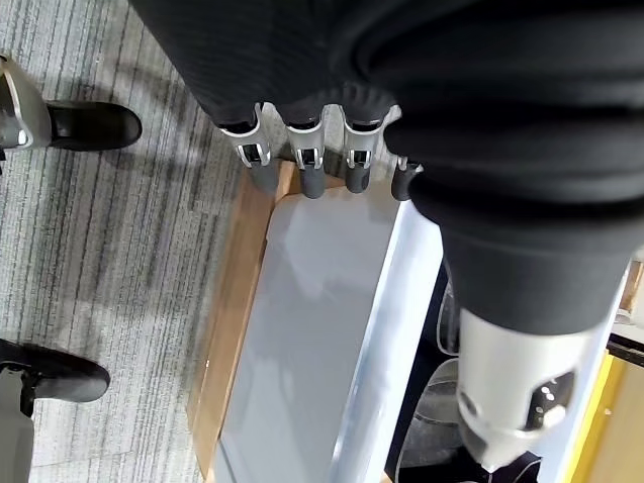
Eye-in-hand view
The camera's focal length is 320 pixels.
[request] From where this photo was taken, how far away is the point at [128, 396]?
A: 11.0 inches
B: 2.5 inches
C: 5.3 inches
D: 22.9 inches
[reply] D
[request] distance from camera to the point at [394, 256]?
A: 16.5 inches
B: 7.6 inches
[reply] B
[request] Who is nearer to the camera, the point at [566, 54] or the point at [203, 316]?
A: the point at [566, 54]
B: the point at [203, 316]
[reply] A
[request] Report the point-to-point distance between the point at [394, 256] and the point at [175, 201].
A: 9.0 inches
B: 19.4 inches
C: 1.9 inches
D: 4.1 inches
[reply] B
